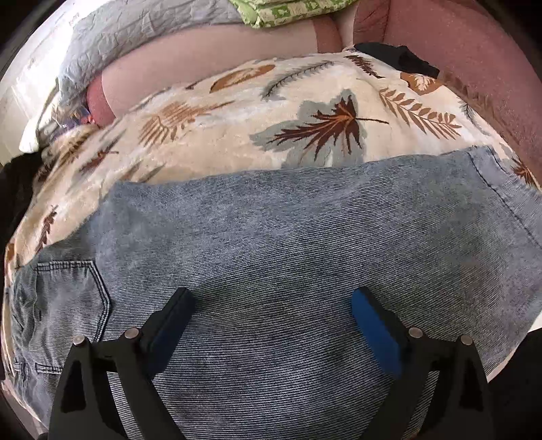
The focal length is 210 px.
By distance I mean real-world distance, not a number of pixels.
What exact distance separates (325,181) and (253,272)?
0.078 m

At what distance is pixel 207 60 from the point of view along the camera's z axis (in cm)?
38.4

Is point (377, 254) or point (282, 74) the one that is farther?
point (282, 74)

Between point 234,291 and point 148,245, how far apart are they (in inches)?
2.88

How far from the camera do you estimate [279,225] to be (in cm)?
12.1

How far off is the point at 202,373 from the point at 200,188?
4.84 inches

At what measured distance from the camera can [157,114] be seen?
0.291m

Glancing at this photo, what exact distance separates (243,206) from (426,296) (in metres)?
0.125

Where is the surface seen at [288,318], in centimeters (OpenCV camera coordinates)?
(0.9, 4.1, 9.4)

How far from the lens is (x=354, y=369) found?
0.075 meters

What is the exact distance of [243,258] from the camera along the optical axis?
113 millimetres

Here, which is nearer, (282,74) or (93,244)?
(93,244)

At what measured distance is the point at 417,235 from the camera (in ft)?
0.343

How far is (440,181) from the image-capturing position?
12.1cm

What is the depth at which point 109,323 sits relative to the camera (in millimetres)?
97

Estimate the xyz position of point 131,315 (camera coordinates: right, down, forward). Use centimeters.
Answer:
(-8.5, 5.1, 9.9)

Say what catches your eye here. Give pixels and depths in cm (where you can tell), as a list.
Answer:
- leaf-print blanket [236,112]: 23.3 cm
- pink sofa [474,50]
- grey quilt [135,37]
- green patterned folded cloth [288,13]

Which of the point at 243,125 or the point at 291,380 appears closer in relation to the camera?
the point at 291,380
